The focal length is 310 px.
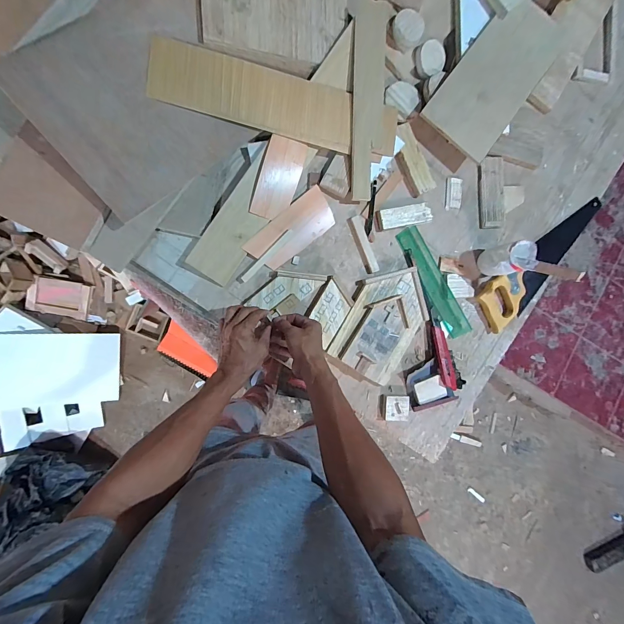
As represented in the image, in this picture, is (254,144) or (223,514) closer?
(223,514)

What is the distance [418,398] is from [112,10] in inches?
34.01

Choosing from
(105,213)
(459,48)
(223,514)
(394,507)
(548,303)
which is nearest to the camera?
(223,514)

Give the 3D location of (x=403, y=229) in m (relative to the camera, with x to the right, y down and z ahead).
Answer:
(0.196, -0.176, 0.671)

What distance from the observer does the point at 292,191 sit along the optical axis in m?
0.621

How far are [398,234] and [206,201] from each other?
0.394m

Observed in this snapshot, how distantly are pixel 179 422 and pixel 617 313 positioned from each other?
1.809m

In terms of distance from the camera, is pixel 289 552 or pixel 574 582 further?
pixel 574 582

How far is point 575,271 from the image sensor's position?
1390 millimetres

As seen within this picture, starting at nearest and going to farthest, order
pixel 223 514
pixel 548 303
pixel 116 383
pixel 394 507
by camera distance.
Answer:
1. pixel 223 514
2. pixel 394 507
3. pixel 116 383
4. pixel 548 303

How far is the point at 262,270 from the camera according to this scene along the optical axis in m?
0.629

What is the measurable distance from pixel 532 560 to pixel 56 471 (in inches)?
80.86

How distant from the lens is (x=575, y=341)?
138.0 cm

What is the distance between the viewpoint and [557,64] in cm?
70.0

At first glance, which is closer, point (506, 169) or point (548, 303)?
point (506, 169)

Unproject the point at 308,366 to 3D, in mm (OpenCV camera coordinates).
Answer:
(-6, 85, 495)

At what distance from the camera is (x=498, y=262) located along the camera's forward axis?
0.638 m

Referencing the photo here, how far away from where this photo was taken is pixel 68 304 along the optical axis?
1.224 m

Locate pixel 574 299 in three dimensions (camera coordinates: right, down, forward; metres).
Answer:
(1.176, -0.055, 1.408)

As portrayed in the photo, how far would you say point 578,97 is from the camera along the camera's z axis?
74.9 cm

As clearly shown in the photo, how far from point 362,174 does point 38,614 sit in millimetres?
688

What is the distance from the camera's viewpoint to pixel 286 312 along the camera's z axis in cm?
60.9

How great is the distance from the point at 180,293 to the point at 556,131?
92.8 centimetres
